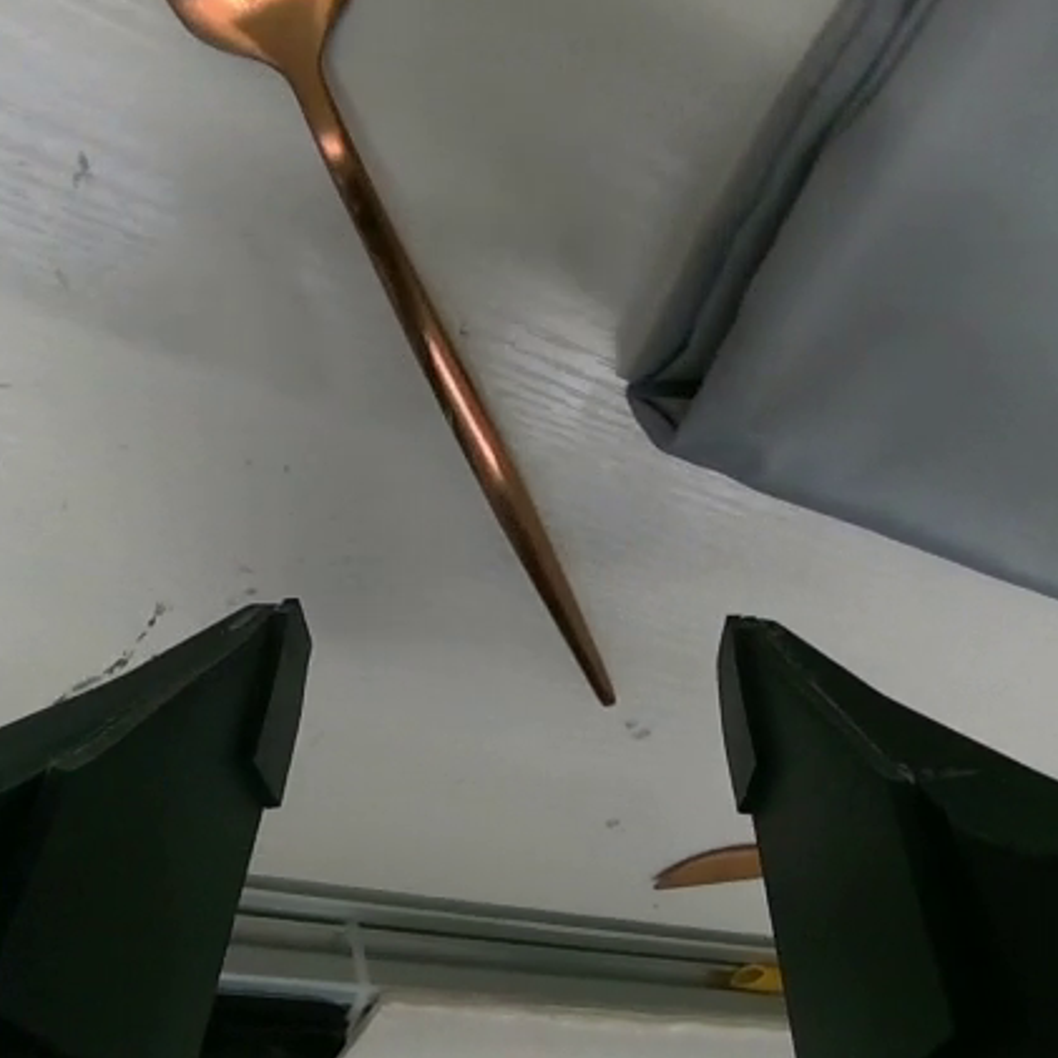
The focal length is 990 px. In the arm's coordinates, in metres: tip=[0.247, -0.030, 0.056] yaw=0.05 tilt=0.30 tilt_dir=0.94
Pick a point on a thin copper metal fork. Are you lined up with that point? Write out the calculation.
Thin copper metal fork: at (420, 340)
Going straight down, the gripper lands at: (467, 462)
Error right in the image ≈ -0.007 m
Error up in the image ≈ 0.027 m
Image right, in the arm's axes = (cos(yaw), sin(yaw)) = (cos(0.05), sin(0.05)) = (0.999, 0.050)
Image up, in the arm's axes = (-sin(yaw), cos(yaw)) = (-0.050, 0.999)
Move = error right · image right + error up · image up = -0.007 · (0.999, 0.050) + 0.027 · (-0.050, 0.999) = (-0.008, 0.027) m
New position = tip + move = (0.247, -0.030) + (-0.008, 0.027) = (0.239, -0.003) m
Length of the move = √((-0.008)² + 0.027²) = 0.028 m
Lined up (within 0.02 m)? 0.028 ≥ 0.02, so no
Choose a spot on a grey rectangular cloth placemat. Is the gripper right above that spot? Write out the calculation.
Grey rectangular cloth placemat: at (1049, 239)
Going straight down, the gripper lands at: (467, 462)
Error right in the image ≈ 0.106 m
Error up in the image ≈ 0.039 m
Image right, in the arm's axes = (cos(yaw), sin(yaw)) = (cos(0.05), sin(0.05)) = (0.999, 0.050)
Image up, in the arm's axes = (-sin(yaw), cos(yaw)) = (-0.050, 0.999)
Move = error right · image right + error up · image up = 0.106 · (0.999, 0.050) + 0.039 · (-0.050, 0.999) = (0.104, 0.044) m
New position = tip + move = (0.247, -0.030) + (0.104, 0.044) = (0.351, 0.014) m
Length of the move = √(0.104² + 0.044²) = 0.113 m
Lined up (within 0.02 m)? 0.113 ≥ 0.02, so no
